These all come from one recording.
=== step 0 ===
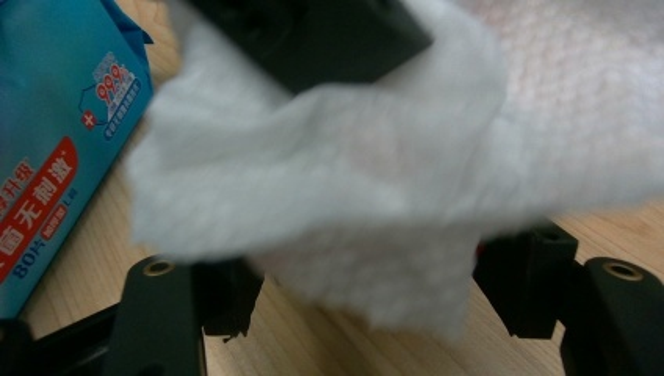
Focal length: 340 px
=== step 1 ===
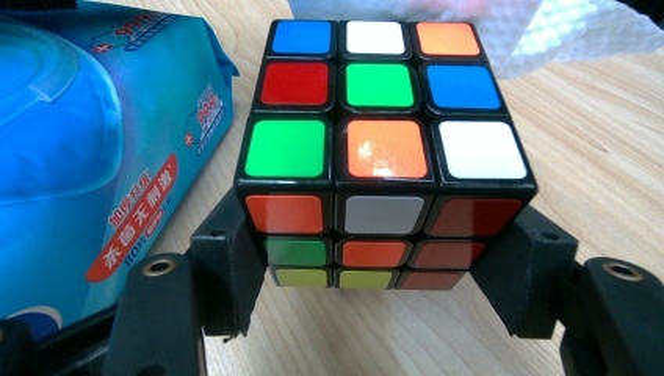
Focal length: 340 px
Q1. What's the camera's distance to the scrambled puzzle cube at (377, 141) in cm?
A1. 6.3 cm

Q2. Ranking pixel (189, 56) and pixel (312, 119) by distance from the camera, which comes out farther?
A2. pixel (189, 56)

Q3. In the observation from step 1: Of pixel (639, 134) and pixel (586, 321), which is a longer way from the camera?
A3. pixel (639, 134)

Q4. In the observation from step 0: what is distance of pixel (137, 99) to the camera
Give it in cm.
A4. 17.1 cm

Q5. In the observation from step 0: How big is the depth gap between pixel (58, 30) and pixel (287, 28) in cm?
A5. 8.1 cm

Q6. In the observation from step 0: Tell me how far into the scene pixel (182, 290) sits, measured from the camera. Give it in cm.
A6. 6.0 cm

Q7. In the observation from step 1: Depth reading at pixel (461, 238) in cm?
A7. 7.1 cm

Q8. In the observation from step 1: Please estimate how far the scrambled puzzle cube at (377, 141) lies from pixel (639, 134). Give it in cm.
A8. 25.7 cm

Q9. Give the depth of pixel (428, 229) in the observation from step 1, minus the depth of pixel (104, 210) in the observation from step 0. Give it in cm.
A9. -7.9 cm

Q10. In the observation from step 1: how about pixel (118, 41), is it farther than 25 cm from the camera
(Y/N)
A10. N

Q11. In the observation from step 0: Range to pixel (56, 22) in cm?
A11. 12.8 cm

